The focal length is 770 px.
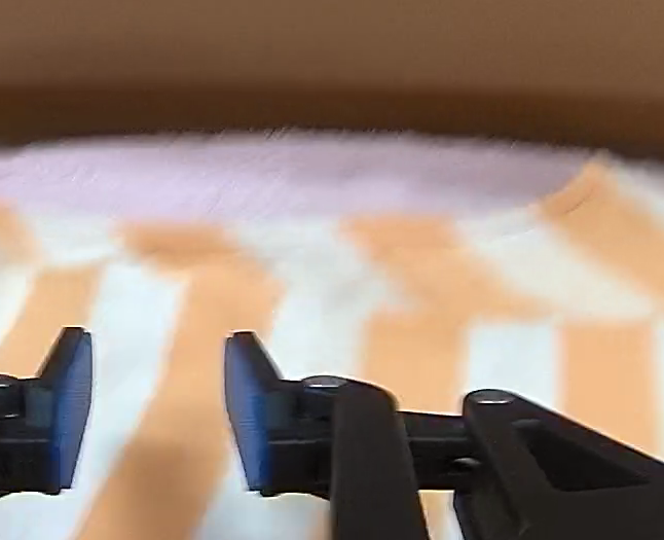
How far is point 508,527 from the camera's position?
0.242 ft

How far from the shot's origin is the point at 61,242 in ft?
0.789

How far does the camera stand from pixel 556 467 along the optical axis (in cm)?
9.2

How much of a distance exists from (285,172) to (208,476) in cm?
11.9

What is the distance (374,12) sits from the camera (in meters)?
0.244

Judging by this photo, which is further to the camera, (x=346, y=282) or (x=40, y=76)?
(x=40, y=76)

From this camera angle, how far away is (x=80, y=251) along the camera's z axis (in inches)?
9.32

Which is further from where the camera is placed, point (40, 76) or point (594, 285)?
point (40, 76)

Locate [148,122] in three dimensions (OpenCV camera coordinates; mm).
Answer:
(-73, -59, 295)

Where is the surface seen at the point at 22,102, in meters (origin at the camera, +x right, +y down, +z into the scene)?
(-0.129, -0.070, 0.295)

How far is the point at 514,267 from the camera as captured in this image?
0.219m

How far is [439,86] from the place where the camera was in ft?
0.867

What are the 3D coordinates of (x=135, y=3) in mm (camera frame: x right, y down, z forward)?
(-68, -94, 252)

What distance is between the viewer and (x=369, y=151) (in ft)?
0.886

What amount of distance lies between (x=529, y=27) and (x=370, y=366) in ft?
0.410

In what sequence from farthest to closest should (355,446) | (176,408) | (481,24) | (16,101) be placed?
(16,101)
(481,24)
(176,408)
(355,446)

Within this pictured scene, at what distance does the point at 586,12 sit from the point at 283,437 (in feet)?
0.620

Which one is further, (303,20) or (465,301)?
(303,20)

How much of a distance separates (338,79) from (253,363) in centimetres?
16.6

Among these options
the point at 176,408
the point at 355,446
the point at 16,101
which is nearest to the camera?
the point at 355,446

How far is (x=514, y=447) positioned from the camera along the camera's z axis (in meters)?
0.091

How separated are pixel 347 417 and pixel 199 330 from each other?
0.120 m

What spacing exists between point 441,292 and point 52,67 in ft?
0.580
